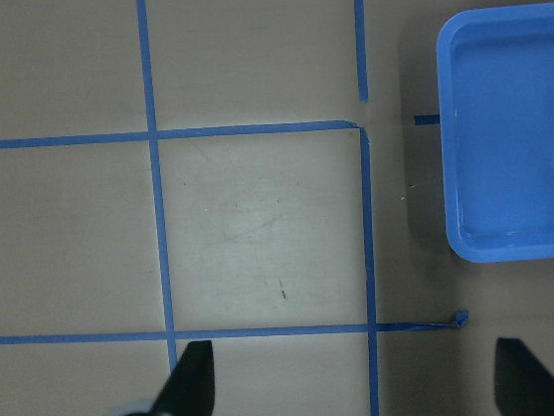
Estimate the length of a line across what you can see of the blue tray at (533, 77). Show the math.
Real size ~ 26.5 cm
Edge pixels: (535, 5), (548, 256)
Apparent size = sqrt((548 - 535)**2 + (256 - 5)**2) = 251 px
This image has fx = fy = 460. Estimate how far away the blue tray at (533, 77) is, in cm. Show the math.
Distance = focal length * real size / apparent size = 460 * 26.5 / 251 = 48.6 cm
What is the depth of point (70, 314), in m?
0.553
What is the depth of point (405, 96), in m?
0.513
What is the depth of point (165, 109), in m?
0.523
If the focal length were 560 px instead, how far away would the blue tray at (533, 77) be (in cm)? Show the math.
Distance = focal length * real size / apparent size = 560 * 26.5 / 251 = 59.1 cm
